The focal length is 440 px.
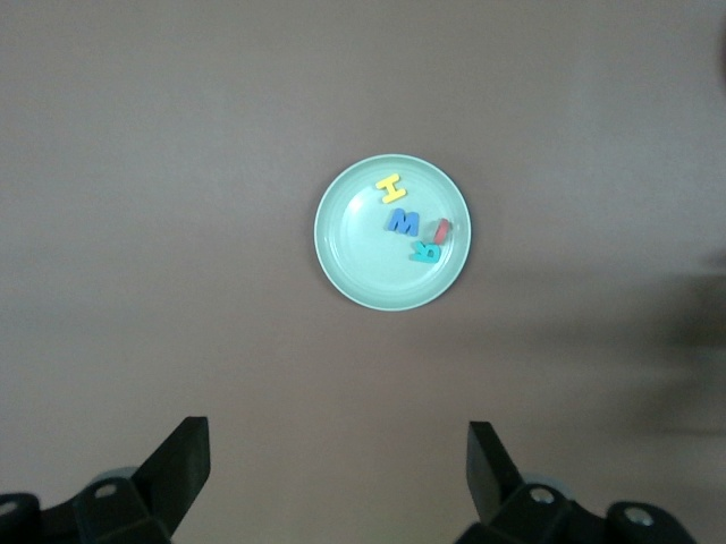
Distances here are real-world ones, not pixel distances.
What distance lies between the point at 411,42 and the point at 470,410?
1.638 feet

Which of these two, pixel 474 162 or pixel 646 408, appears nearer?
pixel 474 162

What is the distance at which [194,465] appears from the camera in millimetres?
140

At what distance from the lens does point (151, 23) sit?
1.845 feet

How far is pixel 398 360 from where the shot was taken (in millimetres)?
613

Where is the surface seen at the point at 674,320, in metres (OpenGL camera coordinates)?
(0.418, -0.059, -0.592)

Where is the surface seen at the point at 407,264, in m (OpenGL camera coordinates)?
(0.055, 0.016, -0.589)

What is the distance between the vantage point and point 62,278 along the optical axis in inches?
24.14

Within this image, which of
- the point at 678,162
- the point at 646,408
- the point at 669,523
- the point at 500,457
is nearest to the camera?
the point at 669,523

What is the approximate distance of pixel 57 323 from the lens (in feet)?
2.041

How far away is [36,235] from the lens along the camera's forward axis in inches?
23.84

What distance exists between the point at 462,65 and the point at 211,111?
13.00 inches

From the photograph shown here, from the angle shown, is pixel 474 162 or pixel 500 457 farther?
pixel 474 162

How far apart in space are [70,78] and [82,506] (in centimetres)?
65.3

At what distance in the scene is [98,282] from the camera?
2.009 ft

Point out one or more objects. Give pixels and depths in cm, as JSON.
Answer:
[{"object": "mint plate", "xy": [353, 255], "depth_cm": 59.1}]

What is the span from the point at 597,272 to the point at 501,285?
12.8 cm

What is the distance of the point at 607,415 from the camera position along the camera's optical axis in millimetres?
613
